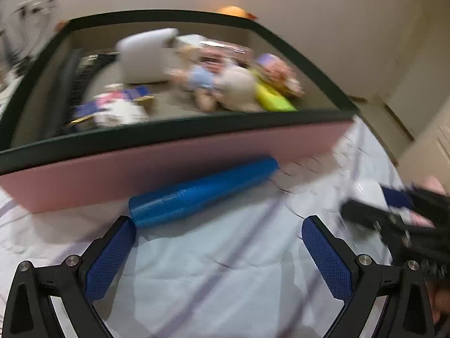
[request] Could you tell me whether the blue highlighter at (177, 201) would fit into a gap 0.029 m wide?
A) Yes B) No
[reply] A
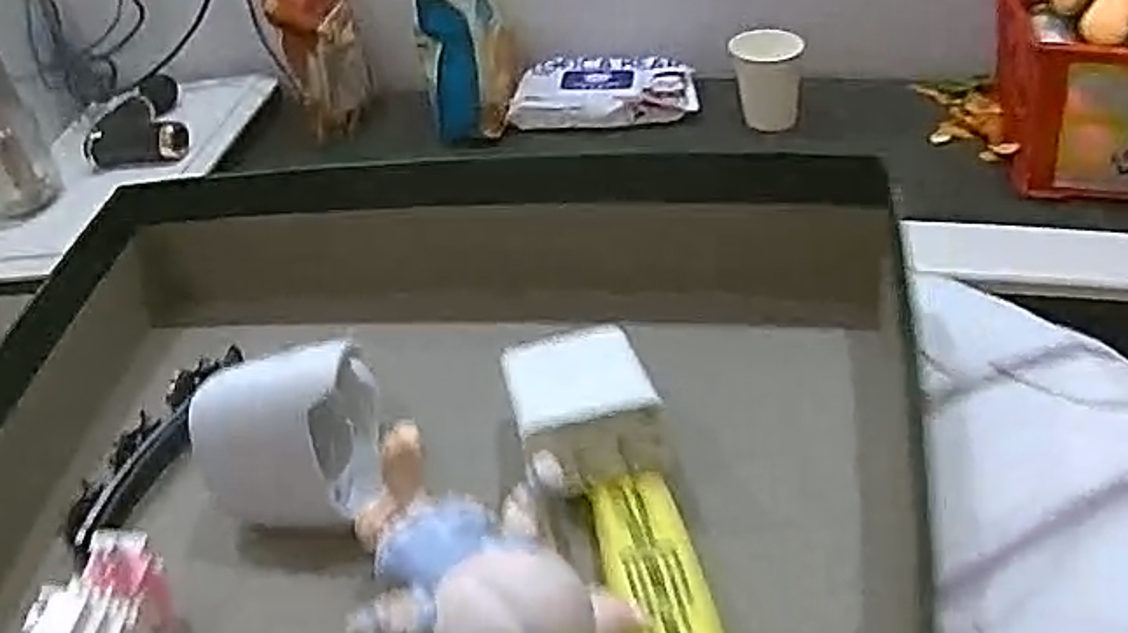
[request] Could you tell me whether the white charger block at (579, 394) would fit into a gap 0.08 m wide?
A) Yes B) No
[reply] A
